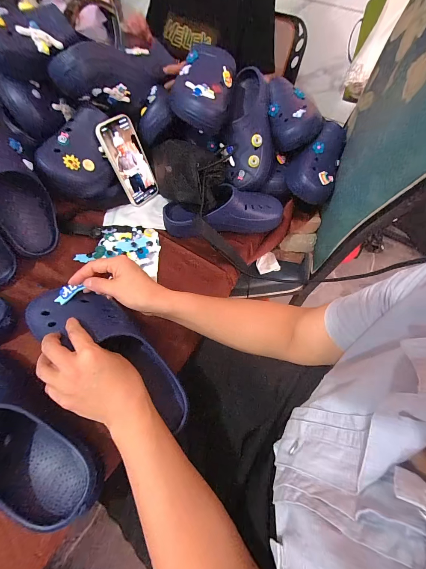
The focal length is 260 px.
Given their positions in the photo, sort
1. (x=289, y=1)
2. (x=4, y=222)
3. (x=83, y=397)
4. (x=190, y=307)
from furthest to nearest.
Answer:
1. (x=289, y=1)
2. (x=4, y=222)
3. (x=190, y=307)
4. (x=83, y=397)

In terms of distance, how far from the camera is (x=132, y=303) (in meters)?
0.364

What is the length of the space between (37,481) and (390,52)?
0.917m

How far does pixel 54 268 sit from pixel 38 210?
4.12 inches

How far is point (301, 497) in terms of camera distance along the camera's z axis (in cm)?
21.3

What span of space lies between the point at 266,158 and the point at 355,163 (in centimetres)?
19.8

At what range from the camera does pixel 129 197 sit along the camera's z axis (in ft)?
1.918

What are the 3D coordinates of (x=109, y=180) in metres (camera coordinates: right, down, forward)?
(-0.214, -0.216, 0.544)

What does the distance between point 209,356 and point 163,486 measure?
220mm

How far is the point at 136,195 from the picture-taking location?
58.9cm

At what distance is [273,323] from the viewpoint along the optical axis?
40.6cm

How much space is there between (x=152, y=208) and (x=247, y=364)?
1.322ft

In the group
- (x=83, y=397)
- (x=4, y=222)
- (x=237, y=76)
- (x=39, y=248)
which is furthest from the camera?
(x=237, y=76)

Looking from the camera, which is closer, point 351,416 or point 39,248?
point 351,416

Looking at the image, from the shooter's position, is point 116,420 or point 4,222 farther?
point 4,222

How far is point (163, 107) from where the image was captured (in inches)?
20.76

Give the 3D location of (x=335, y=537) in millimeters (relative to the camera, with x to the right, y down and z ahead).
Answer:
(84, 173, 172)

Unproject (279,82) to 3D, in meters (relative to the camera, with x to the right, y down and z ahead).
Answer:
(0.155, -0.470, 0.611)

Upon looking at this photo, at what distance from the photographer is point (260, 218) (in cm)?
56.2

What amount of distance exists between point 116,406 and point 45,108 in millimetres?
554

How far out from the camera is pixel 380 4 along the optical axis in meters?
0.843

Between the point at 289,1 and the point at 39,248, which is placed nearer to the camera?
the point at 39,248

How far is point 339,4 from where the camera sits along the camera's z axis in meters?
1.171
